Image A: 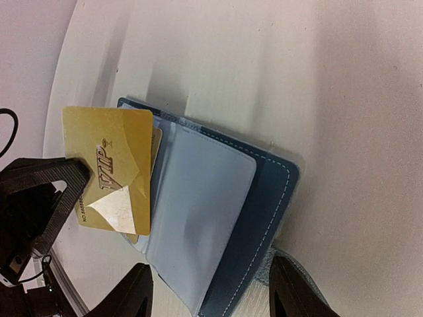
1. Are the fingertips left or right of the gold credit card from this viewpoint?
right
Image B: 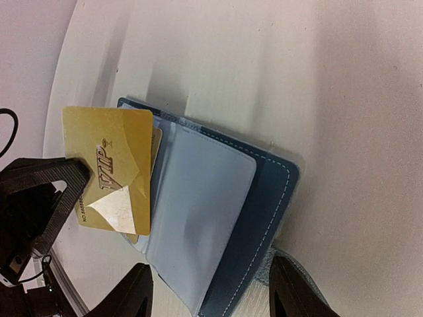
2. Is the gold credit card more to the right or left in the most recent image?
left
